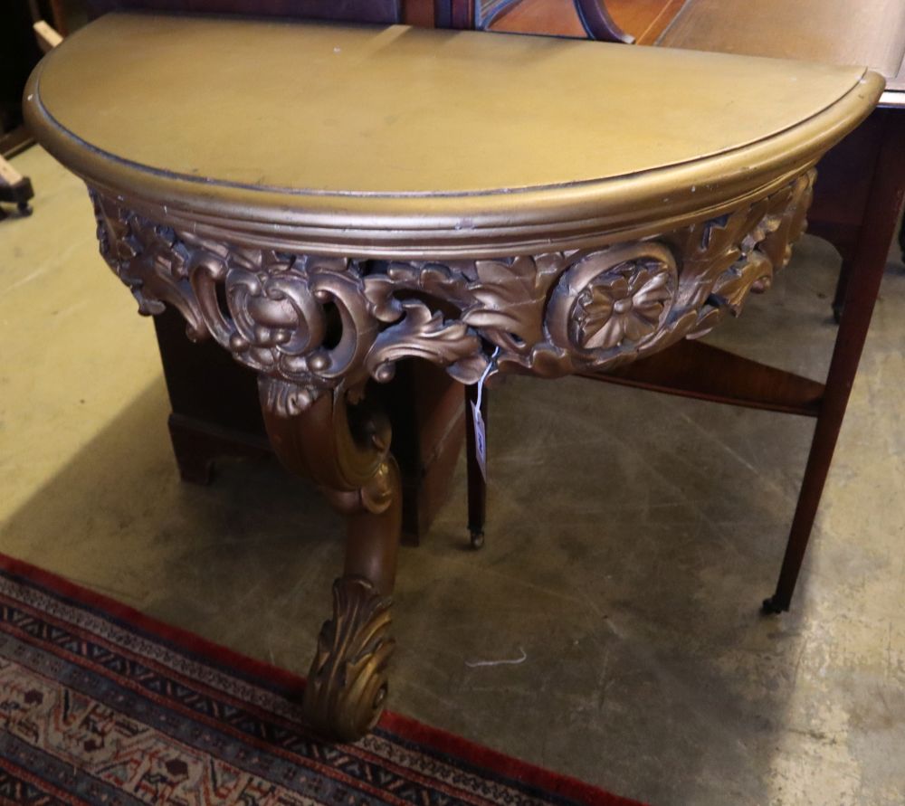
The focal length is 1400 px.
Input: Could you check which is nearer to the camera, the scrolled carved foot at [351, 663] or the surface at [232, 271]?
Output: the surface at [232, 271]
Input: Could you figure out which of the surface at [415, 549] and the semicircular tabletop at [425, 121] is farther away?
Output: the surface at [415, 549]
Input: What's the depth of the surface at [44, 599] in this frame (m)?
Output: 2.47 m
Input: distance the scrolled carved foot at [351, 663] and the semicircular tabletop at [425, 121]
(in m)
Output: 0.90 m
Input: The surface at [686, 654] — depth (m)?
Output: 2.34 m
